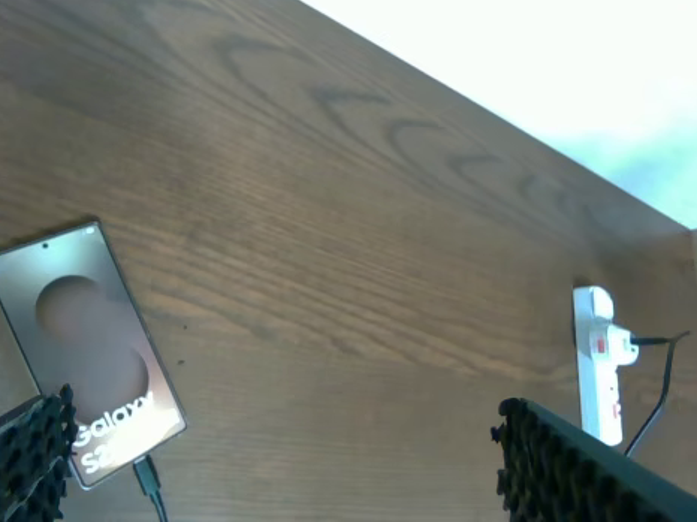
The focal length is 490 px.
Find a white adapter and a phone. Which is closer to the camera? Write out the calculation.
White adapter: pixel (609, 350), depth ≈ 61.4 cm
Phone: pixel (77, 325), depth ≈ 32.5 cm
Compare the depths: 32.5 < 61.4
Closer to the camera: phone
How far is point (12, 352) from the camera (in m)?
0.310
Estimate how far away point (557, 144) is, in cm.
72.4
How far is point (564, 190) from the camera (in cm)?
72.5
